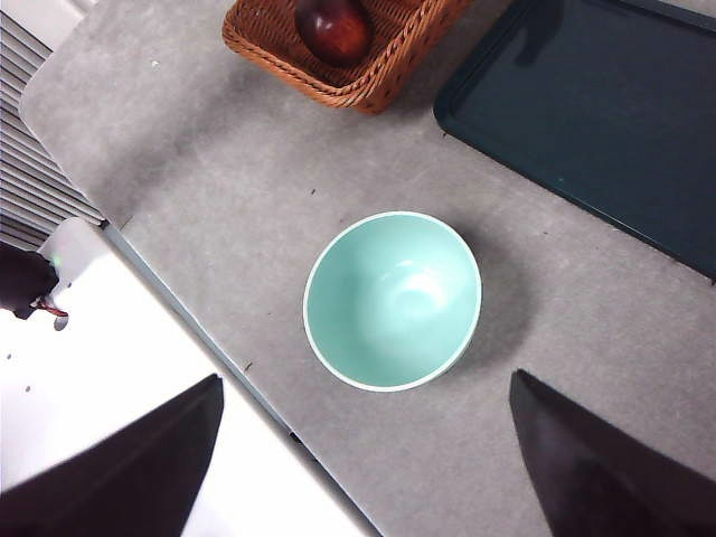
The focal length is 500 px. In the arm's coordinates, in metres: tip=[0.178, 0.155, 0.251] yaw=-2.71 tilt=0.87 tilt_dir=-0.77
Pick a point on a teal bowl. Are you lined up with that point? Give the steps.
Teal bowl: pixel (392, 300)
Going straight down, the gripper lands at: (509, 456)
Offset right in the picture ≈ -0.072 m
Offset up in the picture ≈ 0.108 m
Picture right, in the arm's axes = (cos(yaw), sin(yaw)) = (cos(-2.71), sin(-2.71)) = (-0.908, -0.418)
Picture up, in the arm's axes = (-sin(yaw), cos(yaw)) = (0.418, -0.908)
Move = offset right × picture right + offset up × picture up = -0.072 × (-0.908, -0.418) + 0.108 × (0.418, -0.908) = (0.111, -0.068) m
Target = tip + move = (0.178, 0.155) + (0.111, -0.068) = (0.289, 0.087) m
Length of the move = √(0.111² + (-0.068)²) = 0.130 m
Lined up (within 0.02 m)? 0.130 ≥ 0.02, so no
